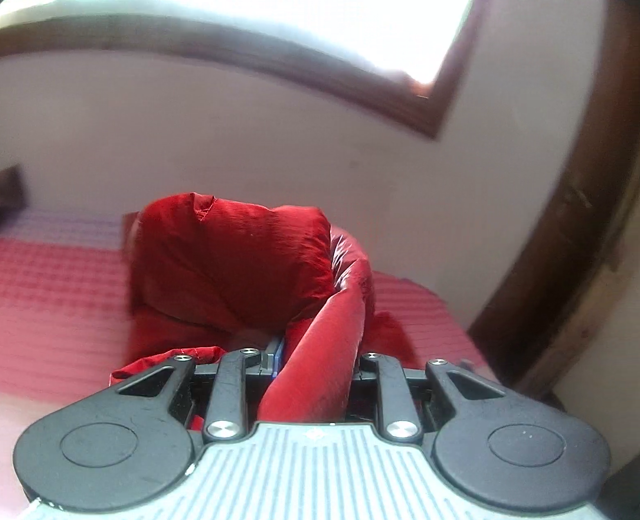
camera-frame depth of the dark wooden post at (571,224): approximately 86.0 centimetres
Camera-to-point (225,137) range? approximately 50.5 centimetres
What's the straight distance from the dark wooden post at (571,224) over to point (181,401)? approximately 126.4 centimetres
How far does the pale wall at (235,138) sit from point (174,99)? approximately 13.8 centimetres
